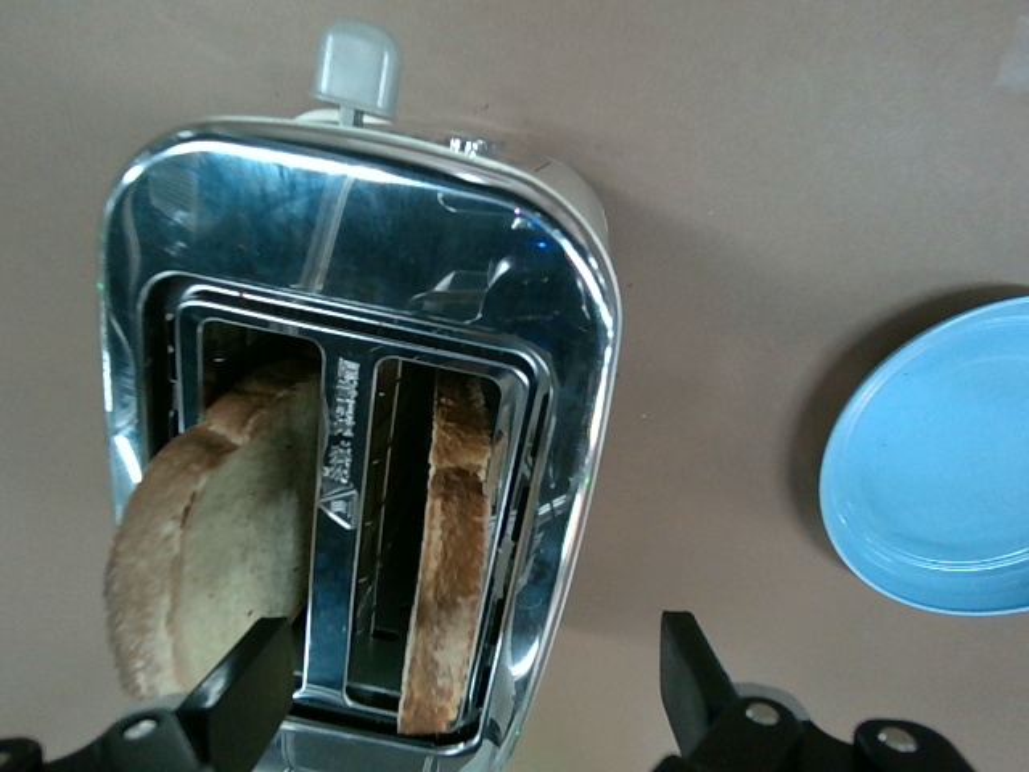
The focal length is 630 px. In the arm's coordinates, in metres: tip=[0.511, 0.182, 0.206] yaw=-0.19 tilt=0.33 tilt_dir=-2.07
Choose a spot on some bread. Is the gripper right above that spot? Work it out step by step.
Bread: at (455, 539)
Spot straight below the gripper: (482, 619)
Gap right in the picture ~ -0.006 m
Gap up in the picture ~ 0.023 m
Picture right, in the arm's axes = (cos(yaw), sin(yaw)) = (cos(-0.19), sin(-0.19)) = (0.982, -0.189)
Picture up, in the arm's axes = (-sin(yaw), cos(yaw)) = (0.189, 0.982)
Move = gap right * picture right + gap up * picture up = -0.006 * (0.982, -0.189) + 0.023 * (0.189, 0.982) = (-0.002, 0.024) m
New position = tip + move = (0.511, 0.182) + (-0.002, 0.024) = (0.509, 0.206) m
Length of the move = sqrt((-0.002)**2 + 0.024**2) = 0.024 m
Lined up (within 0.02 m)? 0.024 >= 0.02, so no
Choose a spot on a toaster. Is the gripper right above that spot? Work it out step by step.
Toaster: at (377, 248)
Spot straight below the gripper: (482, 619)
Gap right in the picture ~ -0.028 m
Gap up in the picture ~ 0.093 m
Picture right, in the arm's axes = (cos(yaw), sin(yaw)) = (cos(-0.19), sin(-0.19)) = (0.982, -0.189)
Picture up, in the arm's axes = (-sin(yaw), cos(yaw)) = (0.189, 0.982)
Move = gap right * picture right + gap up * picture up = -0.028 * (0.982, -0.189) + 0.093 * (0.189, 0.982) = (-0.010, 0.097) m
New position = tip + move = (0.511, 0.182) + (-0.010, 0.097) = (0.501, 0.279) m
Length of the move = sqrt((-0.010)**2 + 0.097**2) = 0.098 m
Lined up (within 0.02 m)? 0.098 >= 0.02, so no
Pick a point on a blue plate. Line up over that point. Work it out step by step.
Blue plate: at (926, 451)
Spot straight below the gripper: (482, 619)
Gap right in the picture ~ 0.224 m
Gap up in the picture ~ -0.052 m, ignoring height (the point only appears above the landing spot because of the viewpoint)
Picture right, in the arm's axes = (cos(yaw), sin(yaw)) = (cos(-0.19), sin(-0.19)) = (0.982, -0.189)
Picture up, in the arm's axes = (-sin(yaw), cos(yaw)) = (0.189, 0.982)
Move = gap right * picture right + gap up * picture up = 0.224 * (0.982, -0.189) + (-0.052) * (0.189, 0.982) = (0.210, -0.093) m
New position = tip + move = (0.511, 0.182) + (0.210, -0.093) = (0.721, 0.089) m
Length of the move = sqrt(0.210**2 + (-0.093)**2) = 0.230 m
Lined up to begin with (within 0.02 m)? 0.230 >= 0.02, so no
